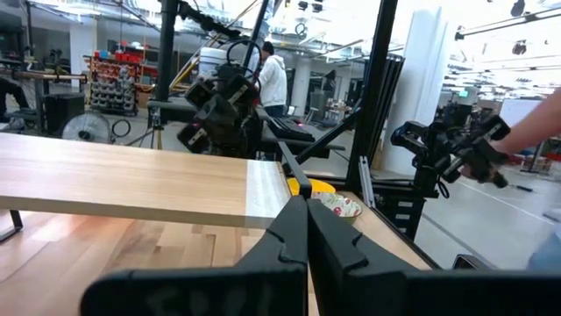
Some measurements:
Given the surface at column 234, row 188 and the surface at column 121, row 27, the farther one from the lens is the surface at column 121, row 27.
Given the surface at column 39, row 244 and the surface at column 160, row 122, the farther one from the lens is the surface at column 160, row 122.
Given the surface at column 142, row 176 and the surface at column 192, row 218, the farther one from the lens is the surface at column 142, row 176.
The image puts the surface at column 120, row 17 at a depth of 3.870 m.
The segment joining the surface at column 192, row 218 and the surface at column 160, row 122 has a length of 1.063 m.
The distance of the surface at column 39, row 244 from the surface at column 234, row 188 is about 0.323 m.
